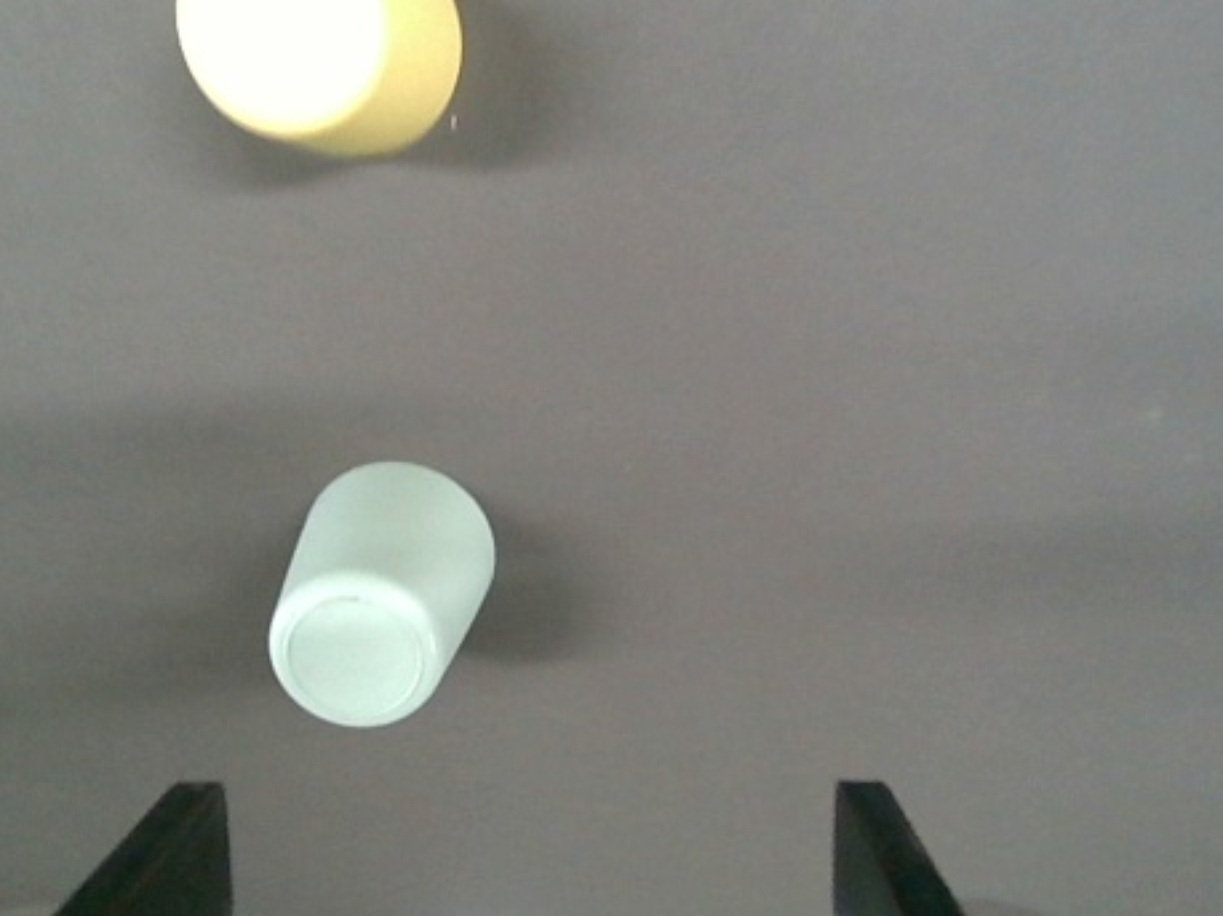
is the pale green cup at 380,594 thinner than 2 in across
No
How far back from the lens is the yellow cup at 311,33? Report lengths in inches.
About 11 in
